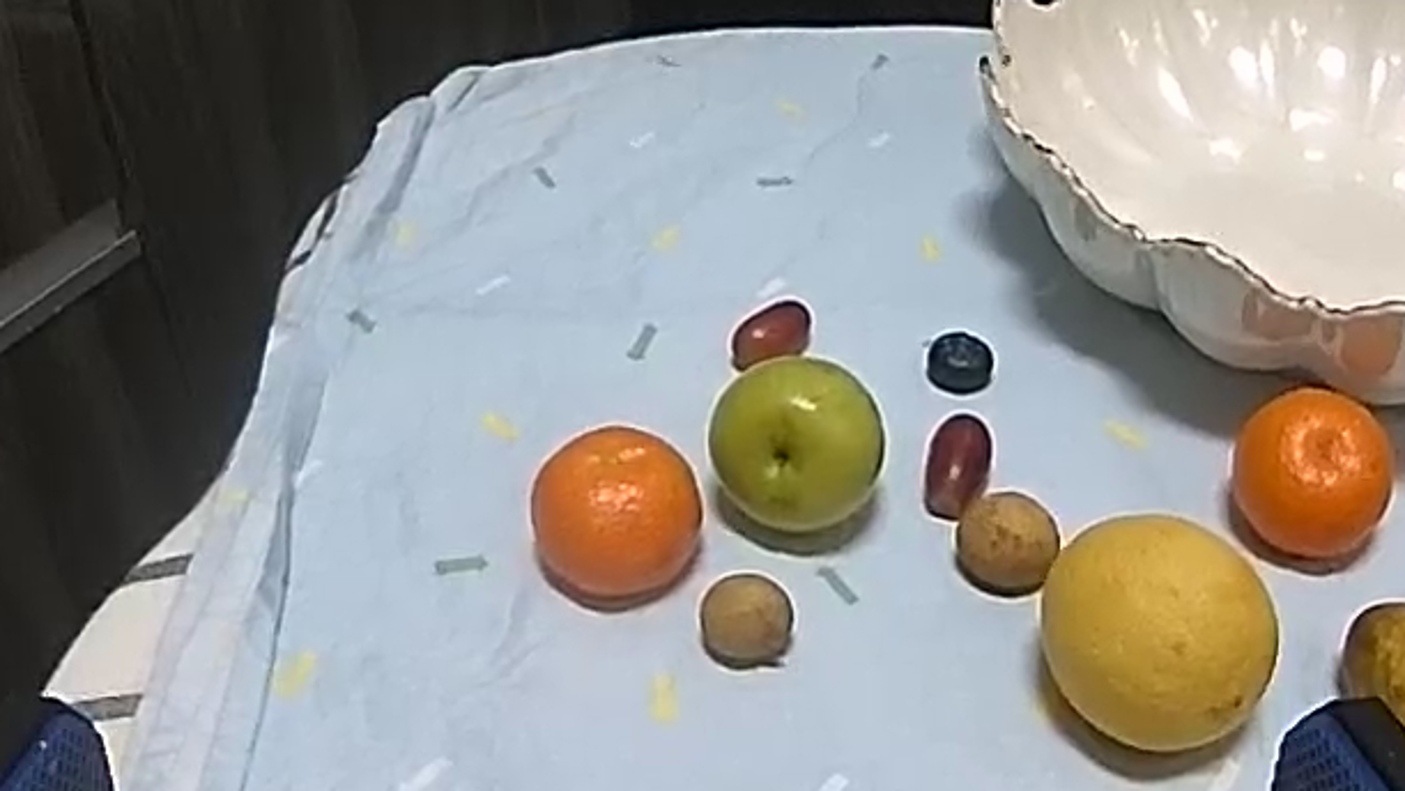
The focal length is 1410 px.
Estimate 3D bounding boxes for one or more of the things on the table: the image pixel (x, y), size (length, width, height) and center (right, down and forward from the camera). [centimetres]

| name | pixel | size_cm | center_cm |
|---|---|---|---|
| yellow round fruit | [1160, 633] | [5.4, 4.3, 4.6] | [10.5, 6.2, 31.8] |
| orange tangerine | [617, 516] | [4.1, 3.3, 3.3] | [-2.1, 3.4, 37.1] |
| green apple | [796, 444] | [4.2, 3.2, 4.0] | [2.5, 1.8, 38.3] |

